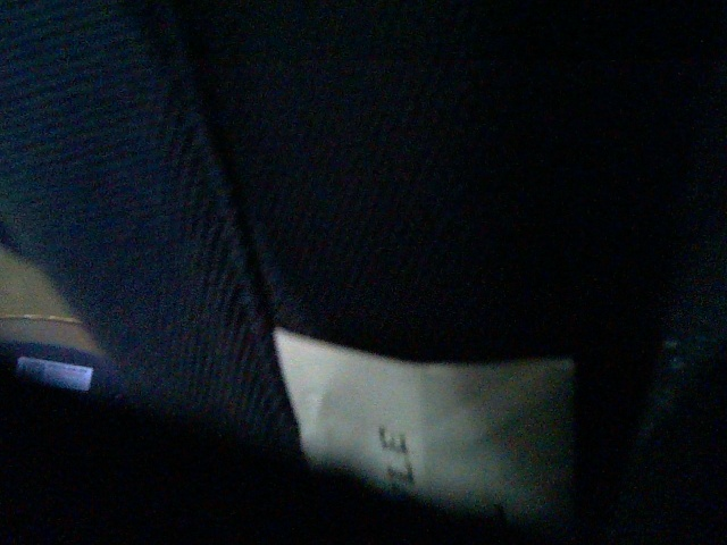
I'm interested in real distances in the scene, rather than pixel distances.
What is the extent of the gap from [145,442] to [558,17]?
0.088 m

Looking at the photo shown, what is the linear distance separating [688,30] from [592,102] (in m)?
0.013

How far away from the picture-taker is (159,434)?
0.078 metres

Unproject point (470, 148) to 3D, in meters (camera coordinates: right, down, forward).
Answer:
(0.014, -0.017, 0.059)

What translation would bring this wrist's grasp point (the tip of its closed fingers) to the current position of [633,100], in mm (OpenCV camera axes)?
(26, -45, -44)

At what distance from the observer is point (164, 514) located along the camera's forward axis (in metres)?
0.073

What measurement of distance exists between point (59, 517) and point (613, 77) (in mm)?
90

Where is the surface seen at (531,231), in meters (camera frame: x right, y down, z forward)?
(0.023, -0.006, 0.062)

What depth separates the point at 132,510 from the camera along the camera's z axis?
2.61 inches

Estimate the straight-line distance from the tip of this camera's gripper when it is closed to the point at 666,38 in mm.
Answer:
75

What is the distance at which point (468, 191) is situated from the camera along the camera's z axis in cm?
6.1

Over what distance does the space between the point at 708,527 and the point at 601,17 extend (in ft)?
0.242

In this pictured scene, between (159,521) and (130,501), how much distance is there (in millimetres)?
11

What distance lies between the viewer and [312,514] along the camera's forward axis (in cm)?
7.8

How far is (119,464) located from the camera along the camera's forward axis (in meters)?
0.069

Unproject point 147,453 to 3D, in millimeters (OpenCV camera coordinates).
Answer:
(-36, 29, 74)

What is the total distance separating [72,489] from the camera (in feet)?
0.225

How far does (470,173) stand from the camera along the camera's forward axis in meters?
0.060

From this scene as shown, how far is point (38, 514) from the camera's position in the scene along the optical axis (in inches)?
2.37
